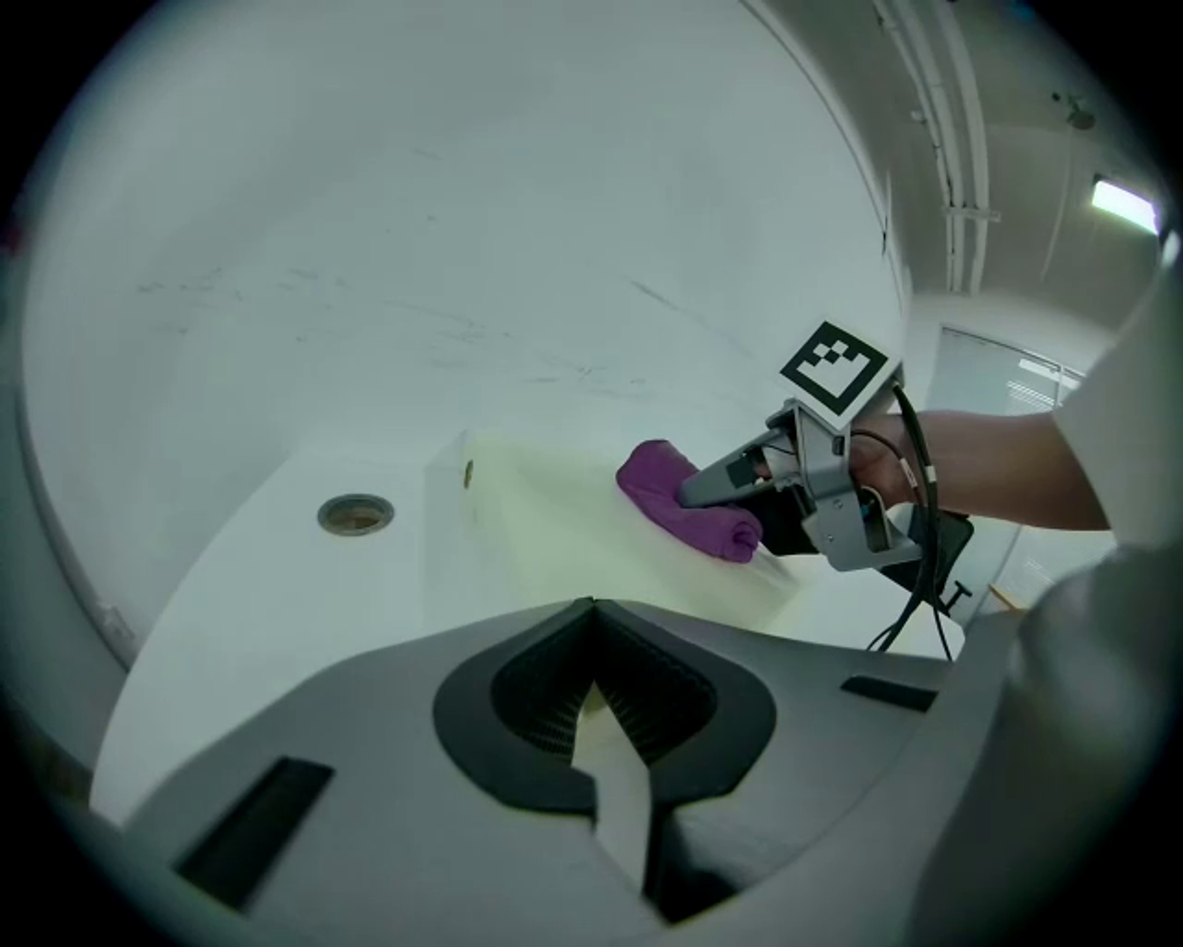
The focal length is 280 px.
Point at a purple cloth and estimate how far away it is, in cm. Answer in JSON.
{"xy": [729, 533], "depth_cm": 20.9}
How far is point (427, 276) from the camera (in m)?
0.240
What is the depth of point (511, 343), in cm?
31.3
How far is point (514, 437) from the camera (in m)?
0.360
